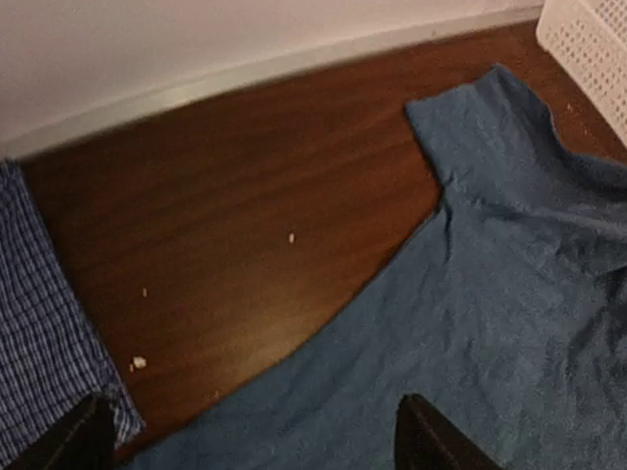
Figure out whether the cloth at <516, 314> lies left or right of the hand. Answer in a sentence.

Relative to my fingers, the cloth at <516, 314> is on my right.

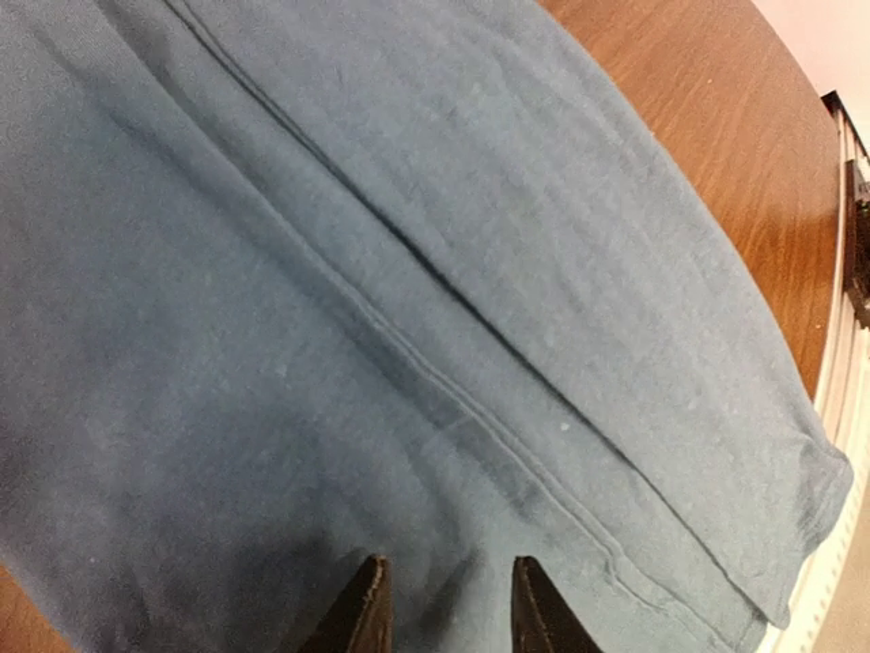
Figure out whether the cloth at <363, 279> lies left or right of the hand. Answer in a sentence.

Relative to my fingers, the cloth is on my left.

